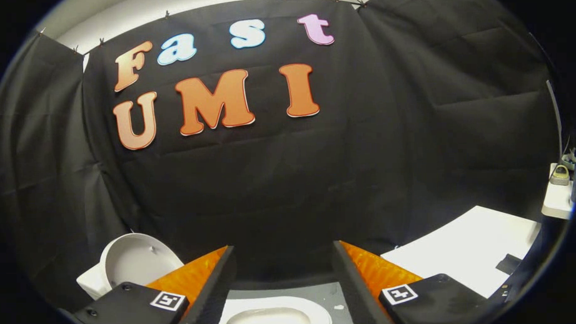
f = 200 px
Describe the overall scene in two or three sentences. A wide-angle camera looks past two gripper fingers toward a black cloth backdrop with colourful letters on it. A white mug lies at the lower left, and a white dish-like object sits at the bottom between the fingers. A white flat surface is visible on the right.
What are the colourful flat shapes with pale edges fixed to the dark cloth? They are letters of the alphabet.
The point at (142,259) is how far from the camera (centimetres)? Answer in a sentence. Its depth is about 43.3 centimetres.
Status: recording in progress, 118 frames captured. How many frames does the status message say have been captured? The status message says 118 frames have been captured.
Where along the depth axis is point (156,244), counting from the camera (centimetres)? Answer in a sentence. I'd say 51.8 centimetres.
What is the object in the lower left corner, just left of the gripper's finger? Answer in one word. Mug
